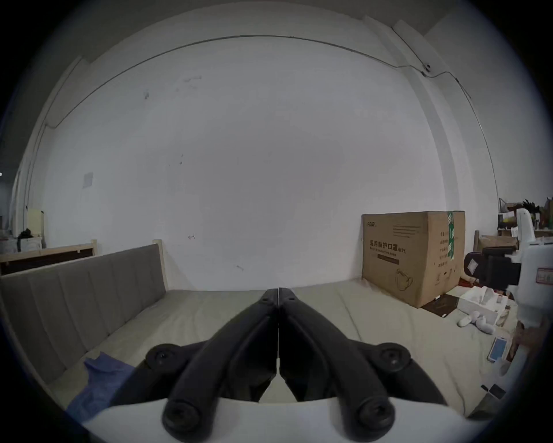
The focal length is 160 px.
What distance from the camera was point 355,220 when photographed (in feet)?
3.743

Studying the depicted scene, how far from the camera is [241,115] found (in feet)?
3.480

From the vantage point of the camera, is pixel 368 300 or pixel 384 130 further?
pixel 384 130

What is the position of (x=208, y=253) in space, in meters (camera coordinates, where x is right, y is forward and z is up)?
(-0.472, 1.050, -0.212)

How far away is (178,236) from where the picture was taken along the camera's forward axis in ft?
3.383

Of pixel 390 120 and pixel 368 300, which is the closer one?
pixel 368 300

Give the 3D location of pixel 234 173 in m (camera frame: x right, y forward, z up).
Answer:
(-0.289, 1.064, 0.336)

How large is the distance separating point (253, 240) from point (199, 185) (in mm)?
539

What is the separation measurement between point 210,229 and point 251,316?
1068 mm

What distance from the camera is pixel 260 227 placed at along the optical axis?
108.1cm

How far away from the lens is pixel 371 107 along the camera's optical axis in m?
1.134

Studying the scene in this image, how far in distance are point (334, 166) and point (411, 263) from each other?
0.830 metres

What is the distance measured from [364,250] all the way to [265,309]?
127.2 centimetres

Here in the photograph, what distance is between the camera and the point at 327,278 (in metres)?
1.122

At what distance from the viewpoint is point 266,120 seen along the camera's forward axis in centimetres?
107.6

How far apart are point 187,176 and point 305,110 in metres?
1.035

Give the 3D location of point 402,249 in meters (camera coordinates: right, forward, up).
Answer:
(0.705, 0.736, -0.153)

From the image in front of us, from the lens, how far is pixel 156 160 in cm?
101.1

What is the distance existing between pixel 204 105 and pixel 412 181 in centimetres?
198.1

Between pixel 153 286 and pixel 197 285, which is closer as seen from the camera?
pixel 153 286

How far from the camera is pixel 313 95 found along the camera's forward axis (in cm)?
109.8
